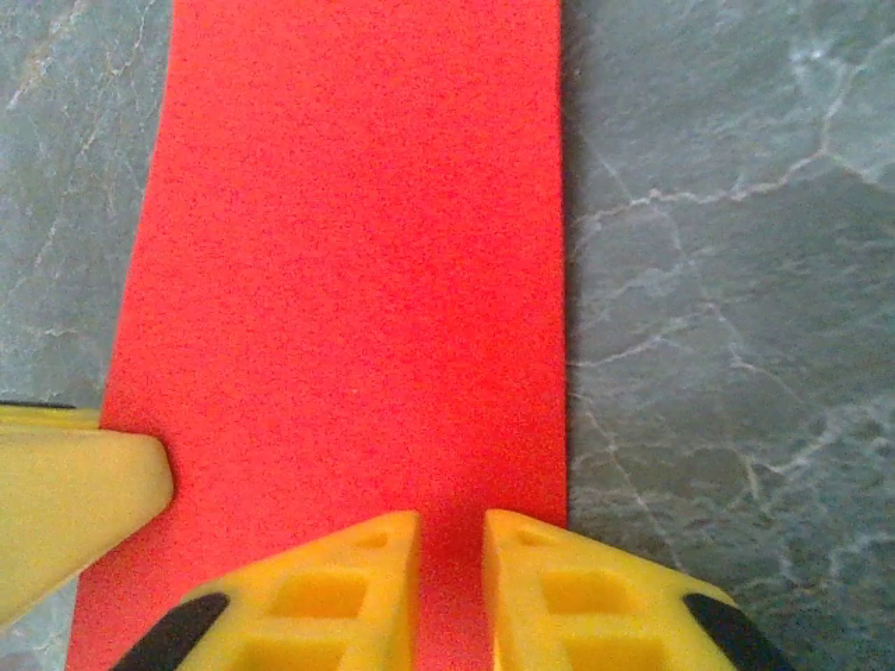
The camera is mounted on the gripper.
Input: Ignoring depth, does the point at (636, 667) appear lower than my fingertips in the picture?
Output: yes
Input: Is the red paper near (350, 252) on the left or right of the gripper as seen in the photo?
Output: left
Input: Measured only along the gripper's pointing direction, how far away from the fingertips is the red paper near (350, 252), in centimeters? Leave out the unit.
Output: 2.7
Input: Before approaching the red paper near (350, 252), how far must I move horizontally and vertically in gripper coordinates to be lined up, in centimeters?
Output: left: 1.9, up: 4.2
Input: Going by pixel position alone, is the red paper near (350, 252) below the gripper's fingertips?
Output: no
